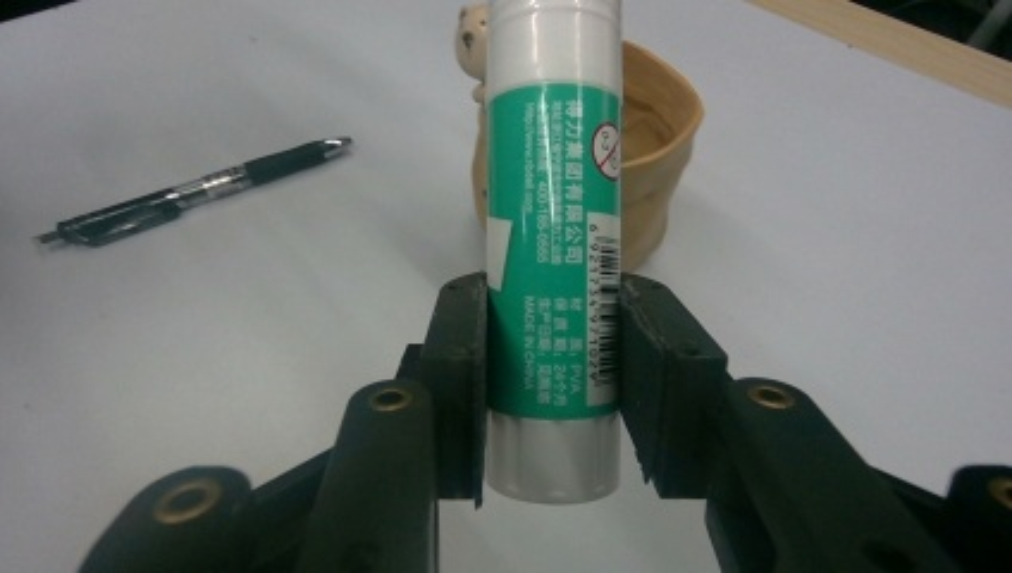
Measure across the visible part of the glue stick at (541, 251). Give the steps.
Actual span: about 2.1 cm
Edge pixels: (488, 251), (619, 251)
Apparent span = 619 - 488 = 131 px
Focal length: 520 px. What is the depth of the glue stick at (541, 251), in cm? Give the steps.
Depth = focal length * actual span / apparent span = 520 * 2.1 / 131 = 8.3 cm
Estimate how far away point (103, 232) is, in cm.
23.6
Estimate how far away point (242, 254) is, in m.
0.237
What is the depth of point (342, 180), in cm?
26.3
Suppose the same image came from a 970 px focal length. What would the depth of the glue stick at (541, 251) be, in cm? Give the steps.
Depth = focal length * actual span / apparent span = 970 * 2.1 / 131 = 15.5 cm
